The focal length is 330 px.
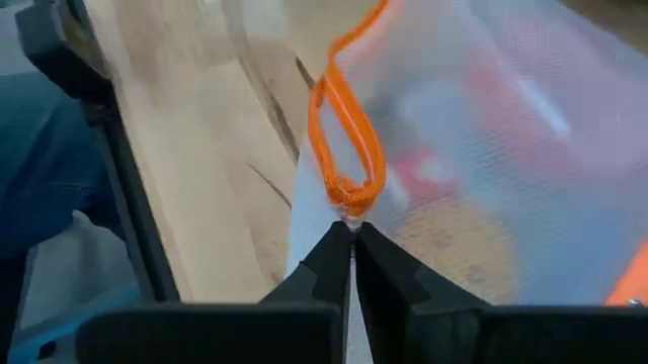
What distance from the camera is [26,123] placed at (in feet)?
1.288

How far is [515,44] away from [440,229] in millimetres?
158

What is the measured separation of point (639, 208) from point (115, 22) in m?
0.412

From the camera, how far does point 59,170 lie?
42.1 centimetres

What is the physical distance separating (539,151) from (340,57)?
15.4cm

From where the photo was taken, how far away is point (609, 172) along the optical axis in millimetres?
208

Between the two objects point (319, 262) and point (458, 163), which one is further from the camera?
point (458, 163)

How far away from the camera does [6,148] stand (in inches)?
15.18

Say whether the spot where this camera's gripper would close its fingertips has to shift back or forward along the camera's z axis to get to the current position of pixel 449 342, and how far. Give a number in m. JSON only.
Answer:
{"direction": "back", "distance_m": 0.065}

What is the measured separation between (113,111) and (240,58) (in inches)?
4.12

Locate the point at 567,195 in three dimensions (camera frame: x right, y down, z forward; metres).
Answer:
(0.154, 0.008, 0.204)

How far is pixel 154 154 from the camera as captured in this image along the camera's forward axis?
23.1 centimetres

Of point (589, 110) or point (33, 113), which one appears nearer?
point (589, 110)

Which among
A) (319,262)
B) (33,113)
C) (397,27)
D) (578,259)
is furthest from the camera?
(33,113)

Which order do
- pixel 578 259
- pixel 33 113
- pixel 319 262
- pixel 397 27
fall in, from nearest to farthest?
pixel 319 262, pixel 578 259, pixel 397 27, pixel 33 113

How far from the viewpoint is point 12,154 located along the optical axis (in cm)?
38.9

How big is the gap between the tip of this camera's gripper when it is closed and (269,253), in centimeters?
10.4

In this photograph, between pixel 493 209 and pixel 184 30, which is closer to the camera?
pixel 493 209

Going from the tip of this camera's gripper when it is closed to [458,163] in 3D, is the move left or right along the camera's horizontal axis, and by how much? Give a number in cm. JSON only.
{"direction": "right", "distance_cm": 7.8}

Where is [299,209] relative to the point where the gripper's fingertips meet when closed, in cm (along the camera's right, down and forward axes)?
(-2.6, -0.2, 10.1)

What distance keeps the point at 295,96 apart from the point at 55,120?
0.350m

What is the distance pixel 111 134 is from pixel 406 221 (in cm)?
22.1

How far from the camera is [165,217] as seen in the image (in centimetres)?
21.3

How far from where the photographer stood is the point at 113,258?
2.981 feet

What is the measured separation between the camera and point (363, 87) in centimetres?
23.3

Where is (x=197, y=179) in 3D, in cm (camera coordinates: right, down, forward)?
(-8.5, -0.3, 22.2)

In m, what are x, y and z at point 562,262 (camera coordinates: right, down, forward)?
(0.139, 0.046, 0.188)
